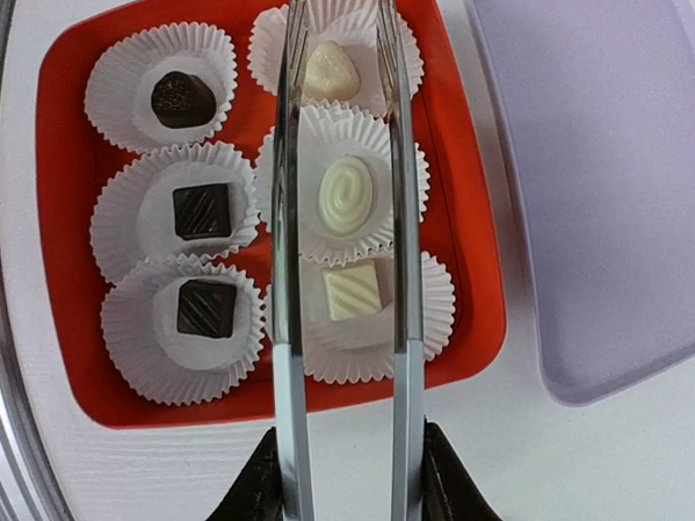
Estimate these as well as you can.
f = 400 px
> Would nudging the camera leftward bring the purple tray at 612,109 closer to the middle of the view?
No
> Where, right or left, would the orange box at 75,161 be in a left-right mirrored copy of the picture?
Right
